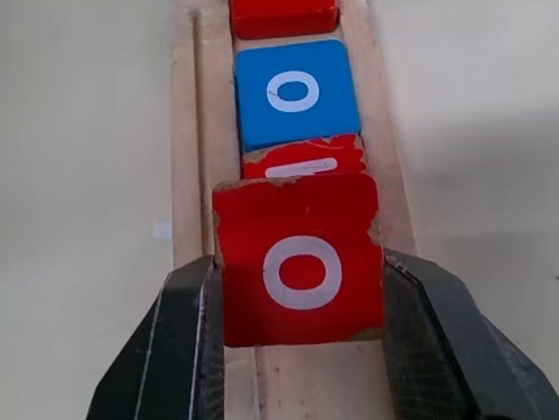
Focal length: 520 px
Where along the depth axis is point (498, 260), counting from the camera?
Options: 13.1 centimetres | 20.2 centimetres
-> 13.1 centimetres
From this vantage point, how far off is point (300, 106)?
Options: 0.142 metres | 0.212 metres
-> 0.142 metres
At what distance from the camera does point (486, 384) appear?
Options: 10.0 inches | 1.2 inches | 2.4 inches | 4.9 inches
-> 2.4 inches
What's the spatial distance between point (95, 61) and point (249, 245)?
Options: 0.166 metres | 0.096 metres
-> 0.096 metres
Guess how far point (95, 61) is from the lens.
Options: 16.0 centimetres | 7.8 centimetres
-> 16.0 centimetres
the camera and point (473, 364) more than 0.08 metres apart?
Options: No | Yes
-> No
